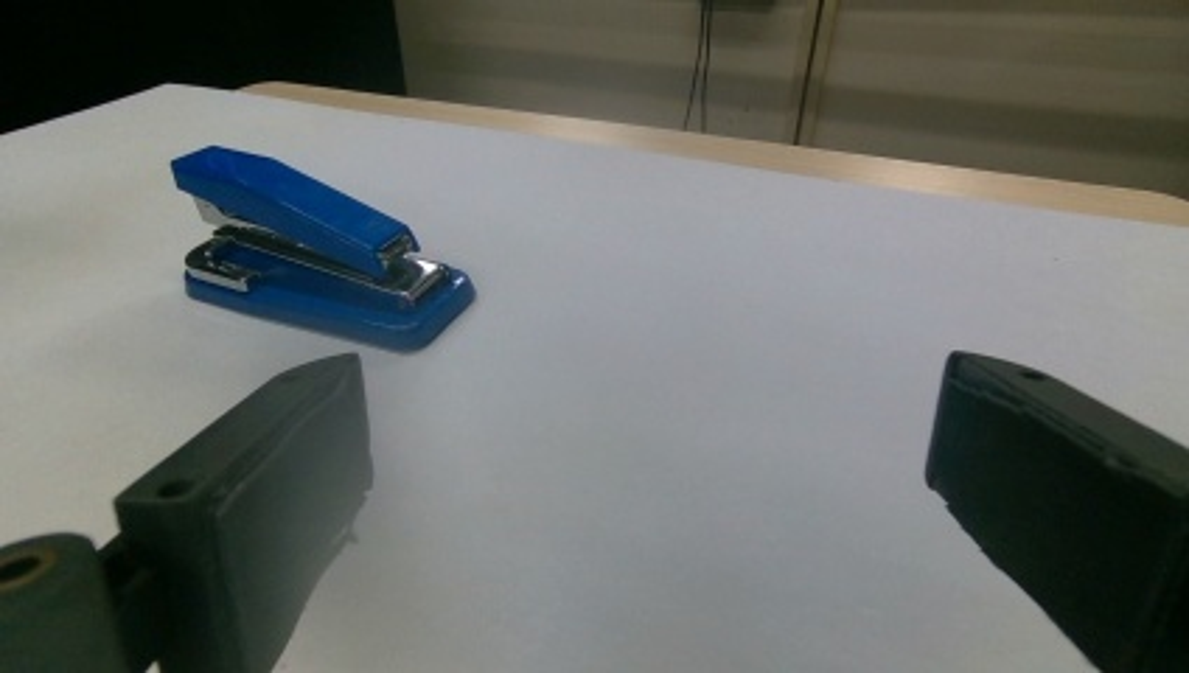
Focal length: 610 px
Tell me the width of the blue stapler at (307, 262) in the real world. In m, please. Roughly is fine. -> 0.06
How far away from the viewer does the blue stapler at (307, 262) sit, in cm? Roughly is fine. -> 25
